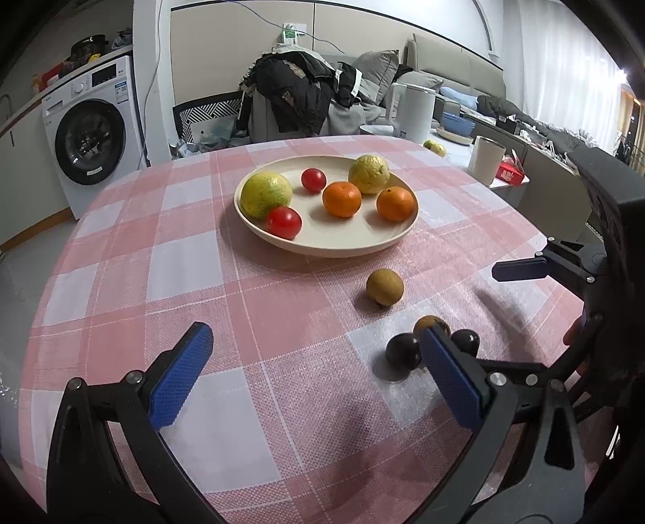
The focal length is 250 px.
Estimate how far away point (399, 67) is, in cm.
130.1
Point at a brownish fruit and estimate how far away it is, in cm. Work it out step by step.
Position in the image: (383, 286)
Edges: (369, 275), (400, 297)
Apparent size = √((400 - 369)² + (297 - 275)²) = 38 px
Real size ≈ 2.8 cm
Depth = focal length × real size / apparent size = 250 × 2.8 / 38 = 18.4 cm
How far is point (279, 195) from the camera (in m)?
0.23
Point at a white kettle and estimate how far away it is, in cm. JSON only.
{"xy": [410, 108], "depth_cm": 73.5}
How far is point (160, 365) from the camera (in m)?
0.07
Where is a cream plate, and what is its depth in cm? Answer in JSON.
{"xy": [327, 235], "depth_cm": 23.7}
